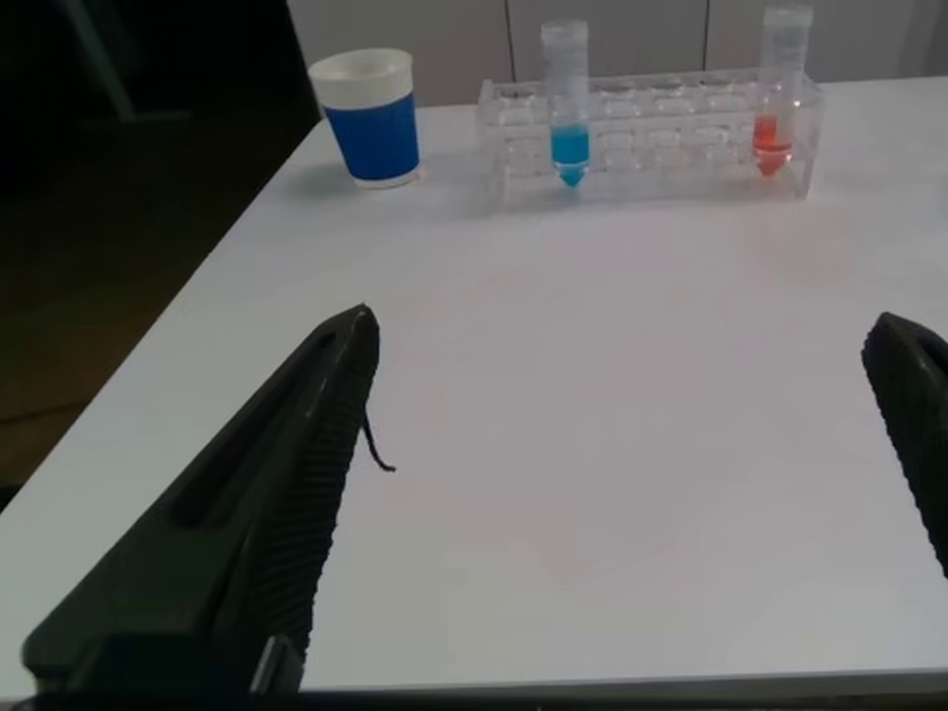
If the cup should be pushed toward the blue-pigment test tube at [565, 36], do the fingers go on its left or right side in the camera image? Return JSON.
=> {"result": "left"}
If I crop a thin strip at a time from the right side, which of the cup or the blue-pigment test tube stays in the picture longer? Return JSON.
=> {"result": "the cup"}
